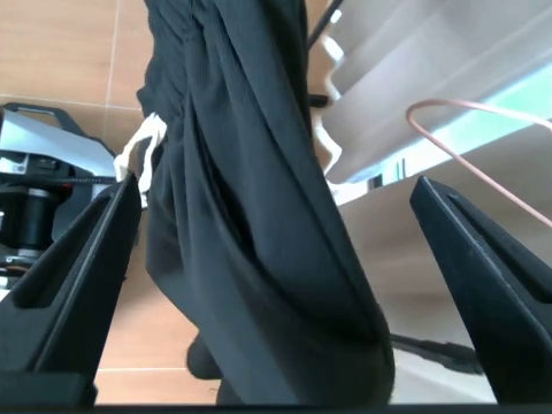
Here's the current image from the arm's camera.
nearer the camera, the surface at [407, 81] or the surface at [330, 153]: The surface at [407, 81]
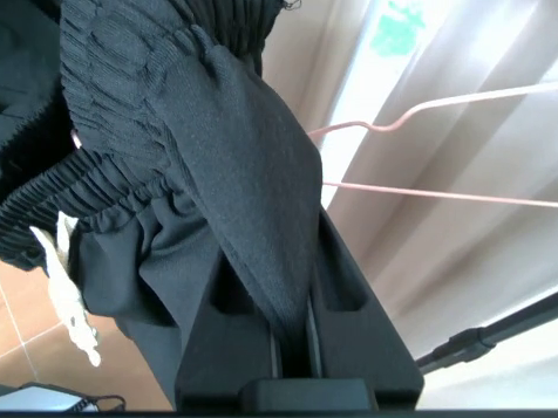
nearer the camera, the surface at [116, 354] or the surface at [383, 164]: The surface at [383, 164]
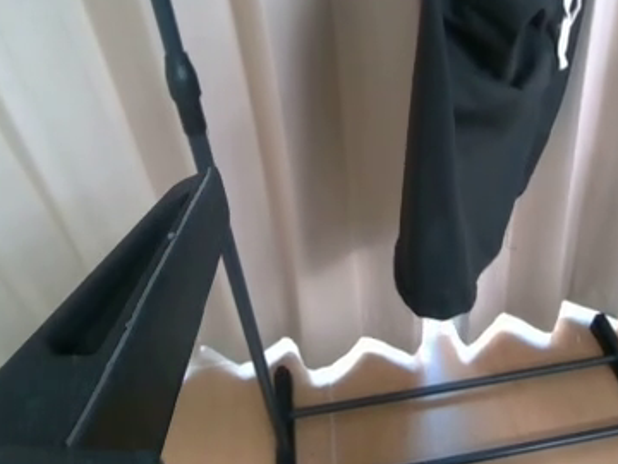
nearer the camera, the surface at [72, 33] or the surface at [296, 423]: The surface at [72, 33]
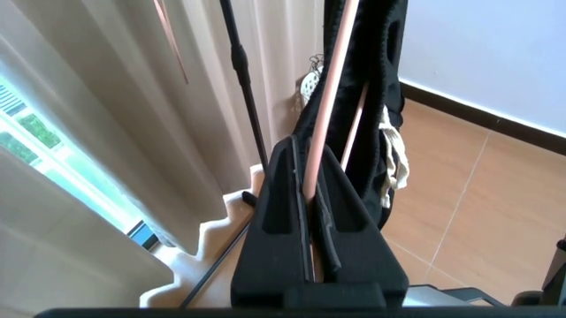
nearer the camera, the surface at [61, 15] or the surface at [459, 71]: The surface at [61, 15]
